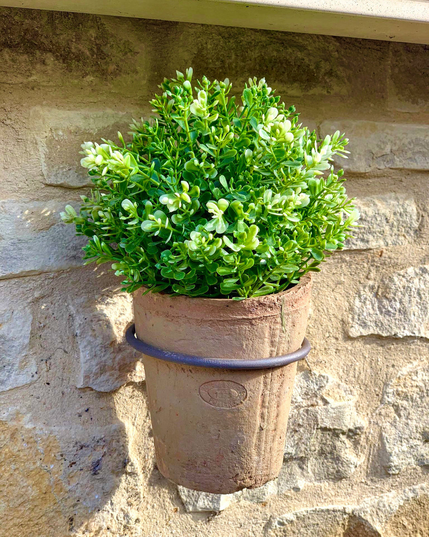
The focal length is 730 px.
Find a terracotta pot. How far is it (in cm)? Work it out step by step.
Location: (217, 399)
Edge pixels: (211, 491), (228, 299)
Size in the image = √((228 − 211)² + (491 − 299)²) = 193 px
Physical size ≈ 16.8 cm
Distance from the camera = focal length × physical size / size in the image = 730 × 16.8 / 193 = 63.5 cm
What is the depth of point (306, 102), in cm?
77.7
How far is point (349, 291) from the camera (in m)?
0.822
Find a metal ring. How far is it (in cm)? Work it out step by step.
Location: (215, 361)
Edge pixels: (127, 340), (302, 358)
Size in the image = √((302 − 127)² + (358 − 340)²) = 176 px
Physical size ≈ 15.0 cm
Distance from the camera = focal length × physical size / size in the image = 730 × 15.0 / 176 = 62.2 cm
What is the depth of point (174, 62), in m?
0.731
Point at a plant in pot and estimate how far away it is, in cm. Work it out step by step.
Location: (216, 265)
Edge pixels: (206, 78), (222, 491)
Size in the image = √((222 − 206)² + (491 − 78)²) = 413 px
Physical size ≈ 35.2 cm
Distance from the camera = focal length × physical size / size in the image = 730 × 35.2 / 413 = 62.2 cm
